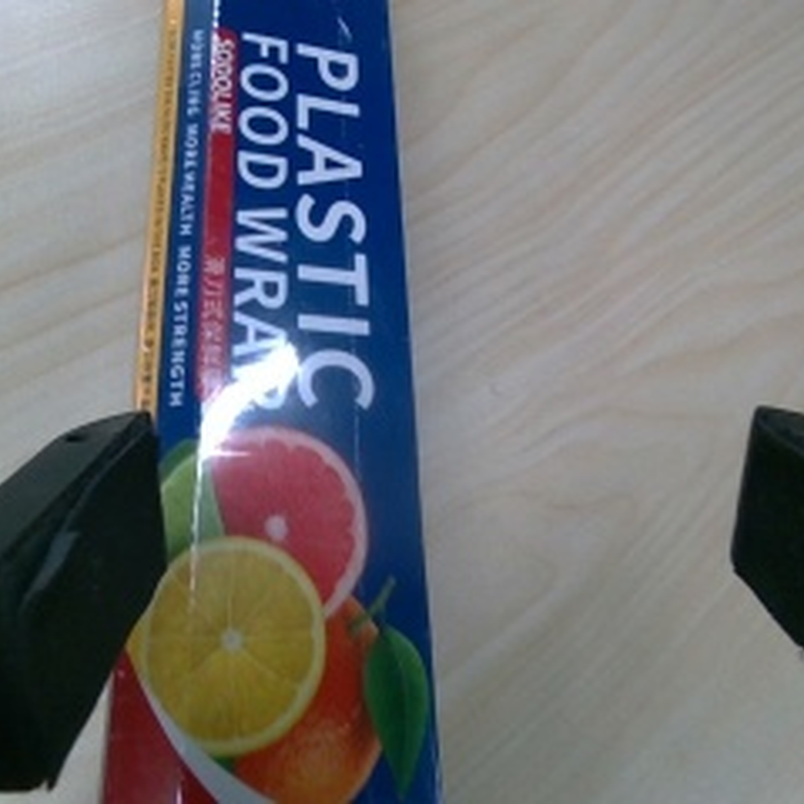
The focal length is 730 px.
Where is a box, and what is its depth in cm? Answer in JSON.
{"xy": [273, 678], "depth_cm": 11.0}
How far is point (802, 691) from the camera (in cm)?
18.5
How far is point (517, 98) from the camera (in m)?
0.236
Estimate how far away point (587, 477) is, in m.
0.194
